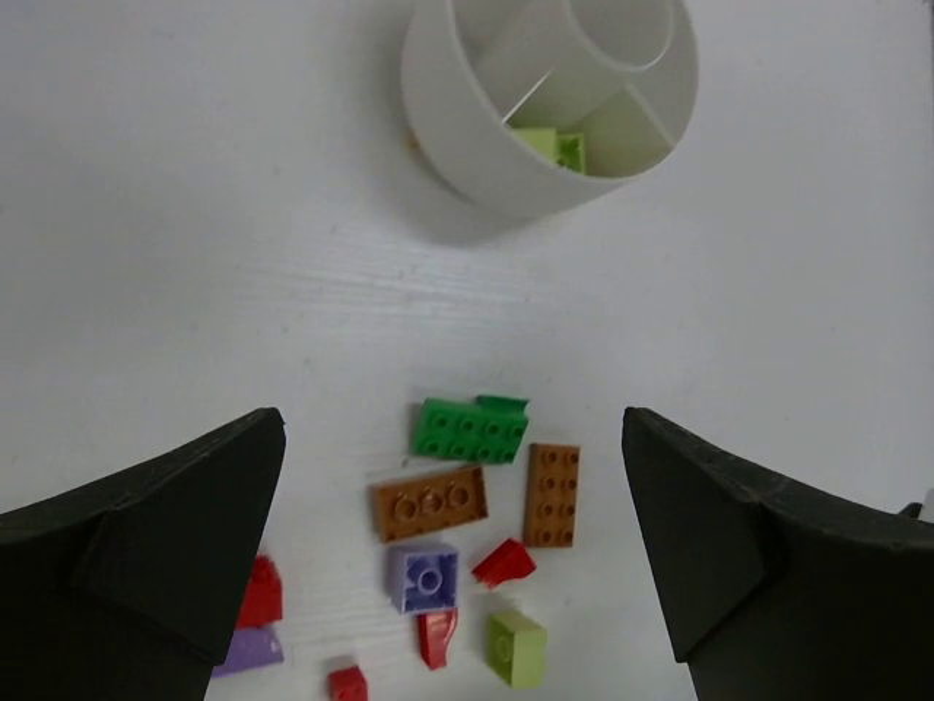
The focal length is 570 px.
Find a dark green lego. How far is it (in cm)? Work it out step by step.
Position in the image: (482, 431)
Edges: (467, 460), (472, 404)
Size in pixels = sqrt((472 - 467)**2 + (460 - 404)**2) = 56 px
Actual size ~ 3.4 cm
Depth = focal length * actual size / size in pixels = 570 * 3.4 / 56 = 34.6 cm
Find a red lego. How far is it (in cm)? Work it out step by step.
Position in the image: (507, 562)
Edges: (486, 584), (526, 550)
Size in pixels = sqrt((526 - 486)**2 + (584 - 550)**2) = 52 px
Actual size ~ 3.0 cm
Depth = focal length * actual size / size in pixels = 570 * 3.0 / 52 = 32.9 cm
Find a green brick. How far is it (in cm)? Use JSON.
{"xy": [517, 641], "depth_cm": 31.7}
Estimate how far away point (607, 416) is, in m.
0.39
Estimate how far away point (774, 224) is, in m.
0.47
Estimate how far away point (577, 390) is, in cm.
37.7
